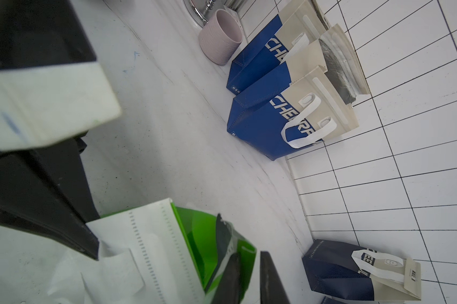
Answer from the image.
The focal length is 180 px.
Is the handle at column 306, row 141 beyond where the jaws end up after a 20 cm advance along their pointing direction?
yes
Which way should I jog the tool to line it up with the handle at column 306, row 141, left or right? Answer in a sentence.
I'm going with right.
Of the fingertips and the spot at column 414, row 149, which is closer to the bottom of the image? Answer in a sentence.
The fingertips are nearer the bottom of the image than the spot at column 414, row 149.
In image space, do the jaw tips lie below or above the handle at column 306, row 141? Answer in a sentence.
In the image, the jaw tips are below the handle at column 306, row 141.
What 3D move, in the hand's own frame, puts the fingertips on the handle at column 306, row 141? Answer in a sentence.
You'd move 13.8 cm to the right, 7.3 cm down and 36.3 cm forward.
